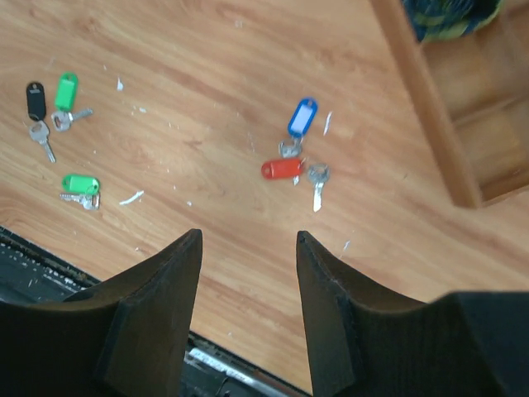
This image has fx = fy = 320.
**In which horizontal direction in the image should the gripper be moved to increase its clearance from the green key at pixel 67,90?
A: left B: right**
B

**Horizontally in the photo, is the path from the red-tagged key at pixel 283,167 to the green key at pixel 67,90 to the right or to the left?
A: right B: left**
B

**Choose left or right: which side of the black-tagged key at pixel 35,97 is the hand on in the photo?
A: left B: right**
B

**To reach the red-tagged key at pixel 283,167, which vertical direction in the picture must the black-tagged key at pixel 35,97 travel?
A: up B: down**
B

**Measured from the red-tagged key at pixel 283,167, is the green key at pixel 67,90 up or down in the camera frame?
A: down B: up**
B

